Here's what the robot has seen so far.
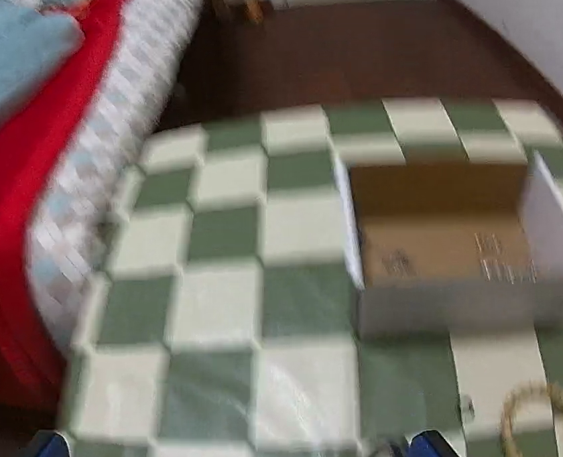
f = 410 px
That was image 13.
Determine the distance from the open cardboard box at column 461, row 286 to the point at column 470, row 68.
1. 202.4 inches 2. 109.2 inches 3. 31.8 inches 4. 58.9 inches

4.

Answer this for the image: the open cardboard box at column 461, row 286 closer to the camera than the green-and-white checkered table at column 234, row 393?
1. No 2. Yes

2.

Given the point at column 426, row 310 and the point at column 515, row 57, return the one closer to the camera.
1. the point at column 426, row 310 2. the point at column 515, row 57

1.

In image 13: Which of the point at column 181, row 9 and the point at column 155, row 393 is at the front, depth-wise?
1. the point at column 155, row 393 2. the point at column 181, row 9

1.

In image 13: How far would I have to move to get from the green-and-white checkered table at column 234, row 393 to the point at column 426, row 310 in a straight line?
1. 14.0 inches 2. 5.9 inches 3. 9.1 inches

2.

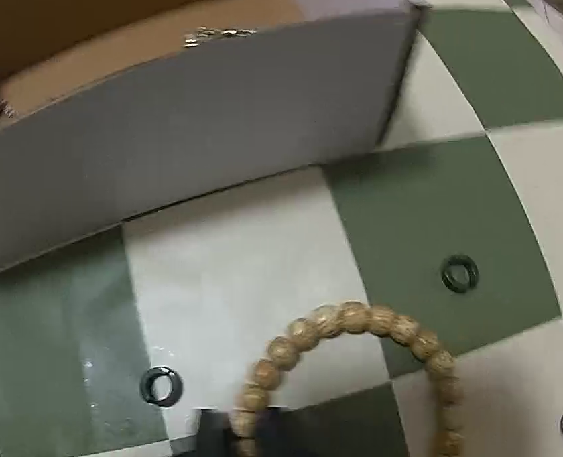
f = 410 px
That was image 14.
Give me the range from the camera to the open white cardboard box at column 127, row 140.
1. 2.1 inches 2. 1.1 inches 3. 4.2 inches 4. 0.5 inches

3.

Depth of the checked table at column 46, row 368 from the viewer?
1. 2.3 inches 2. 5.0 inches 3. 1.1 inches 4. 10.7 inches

2.

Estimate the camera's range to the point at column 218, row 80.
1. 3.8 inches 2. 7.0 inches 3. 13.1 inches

1.

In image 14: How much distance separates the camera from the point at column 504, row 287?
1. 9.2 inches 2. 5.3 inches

2.

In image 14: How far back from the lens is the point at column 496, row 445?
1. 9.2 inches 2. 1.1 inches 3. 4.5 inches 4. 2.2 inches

3.

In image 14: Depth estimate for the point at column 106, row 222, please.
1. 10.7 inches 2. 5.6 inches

2.

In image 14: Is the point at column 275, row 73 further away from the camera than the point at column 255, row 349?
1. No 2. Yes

1.

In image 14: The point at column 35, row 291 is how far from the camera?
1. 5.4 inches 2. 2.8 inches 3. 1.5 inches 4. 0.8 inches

1.

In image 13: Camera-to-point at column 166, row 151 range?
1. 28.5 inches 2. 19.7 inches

2.

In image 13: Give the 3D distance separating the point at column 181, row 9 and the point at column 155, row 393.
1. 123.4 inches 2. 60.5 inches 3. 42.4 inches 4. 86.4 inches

3.

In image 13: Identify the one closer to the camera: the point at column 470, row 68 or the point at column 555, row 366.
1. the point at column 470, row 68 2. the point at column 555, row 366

2.

